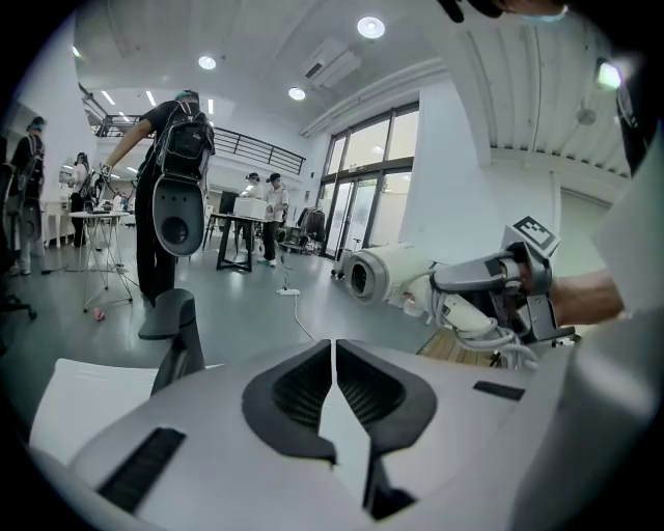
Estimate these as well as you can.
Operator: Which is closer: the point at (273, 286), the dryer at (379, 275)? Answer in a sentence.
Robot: The nearer to the camera, of the point at (273, 286) and the dryer at (379, 275), is the dryer at (379, 275).
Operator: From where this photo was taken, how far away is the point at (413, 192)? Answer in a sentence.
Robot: The point at (413, 192) sits 2.37 m from the camera.
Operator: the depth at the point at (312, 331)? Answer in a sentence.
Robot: The point at (312, 331) sits 1.13 m from the camera.
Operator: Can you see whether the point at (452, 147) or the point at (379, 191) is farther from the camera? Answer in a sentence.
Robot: As for the point at (452, 147) and the point at (379, 191), the farther away is the point at (379, 191).
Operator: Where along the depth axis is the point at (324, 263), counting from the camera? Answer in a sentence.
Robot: The distance from the camera to the point at (324, 263) is 3.70 m.
